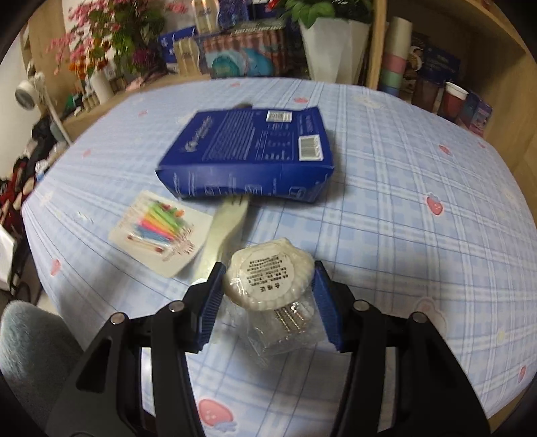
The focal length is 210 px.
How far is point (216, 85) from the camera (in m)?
0.413
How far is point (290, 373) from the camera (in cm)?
10.4
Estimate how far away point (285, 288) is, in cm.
10.3
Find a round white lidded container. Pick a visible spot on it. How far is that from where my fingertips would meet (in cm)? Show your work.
Where the fingertips would meet: at (270, 272), depth ≈ 12.9 cm
Round white lidded container: at (268, 274), depth ≈ 10.6 cm
Forward = object depth - fingertip depth = 10.6 - 12.9 = -2.3 cm
Right of the fingertips ≈ -0.1 cm
Down from the fingertips ≈ -0.6 cm
Total distance = √(forward² + right² + down²) = √((-2.3)² + (-0.1)² + (-0.6)²) = 2.4 cm
